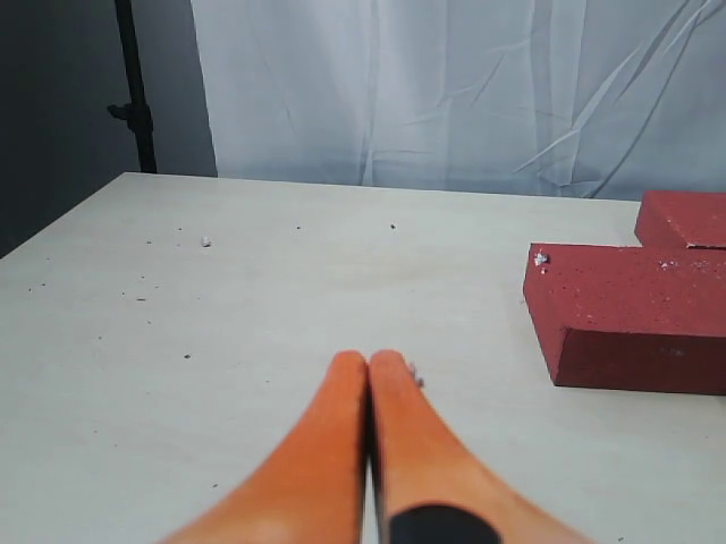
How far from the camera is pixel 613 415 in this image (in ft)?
1.214

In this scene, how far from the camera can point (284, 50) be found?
2.206 feet

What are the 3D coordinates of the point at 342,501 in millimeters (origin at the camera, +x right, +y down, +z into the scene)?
(-2, 30, 66)

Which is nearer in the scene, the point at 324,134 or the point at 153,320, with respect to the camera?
the point at 153,320

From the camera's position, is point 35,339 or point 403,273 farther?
point 403,273

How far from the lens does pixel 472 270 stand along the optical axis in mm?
530

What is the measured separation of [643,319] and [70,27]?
0.733 m

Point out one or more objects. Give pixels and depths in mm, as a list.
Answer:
- jutting brick (635, 313): 387 mm

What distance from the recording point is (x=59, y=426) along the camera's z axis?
361mm

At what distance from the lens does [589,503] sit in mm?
313

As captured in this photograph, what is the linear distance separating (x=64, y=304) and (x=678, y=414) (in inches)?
18.85

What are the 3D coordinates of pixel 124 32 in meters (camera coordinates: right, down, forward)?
(-0.288, -0.259, 0.683)

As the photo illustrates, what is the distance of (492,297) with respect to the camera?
0.490m

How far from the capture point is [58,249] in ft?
1.848

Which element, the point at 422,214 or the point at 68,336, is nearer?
the point at 68,336

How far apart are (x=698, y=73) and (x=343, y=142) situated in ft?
1.341

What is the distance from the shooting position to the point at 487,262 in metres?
0.543

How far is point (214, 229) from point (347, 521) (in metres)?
0.565
